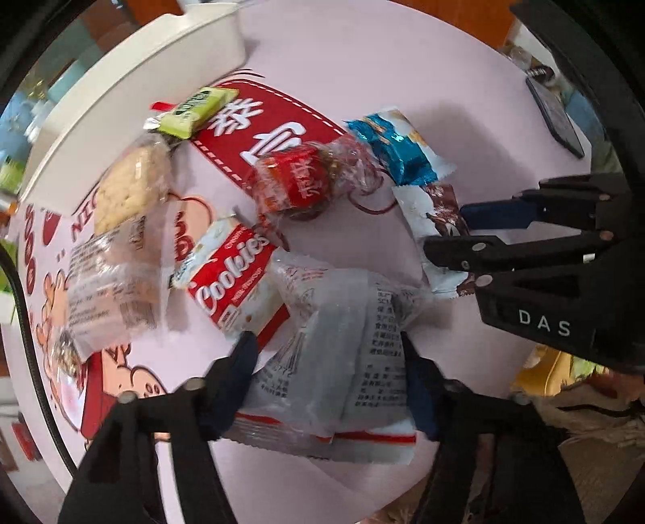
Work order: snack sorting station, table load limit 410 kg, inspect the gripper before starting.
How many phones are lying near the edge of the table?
Just one
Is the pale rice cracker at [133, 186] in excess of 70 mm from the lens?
Yes.
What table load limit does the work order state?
410 kg
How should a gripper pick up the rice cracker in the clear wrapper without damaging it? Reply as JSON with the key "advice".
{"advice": "Grip it lightly, or lift it by the loose wrapper, because a hard squeeze could crumble it."}
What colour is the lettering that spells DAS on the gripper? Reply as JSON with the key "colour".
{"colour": "white"}
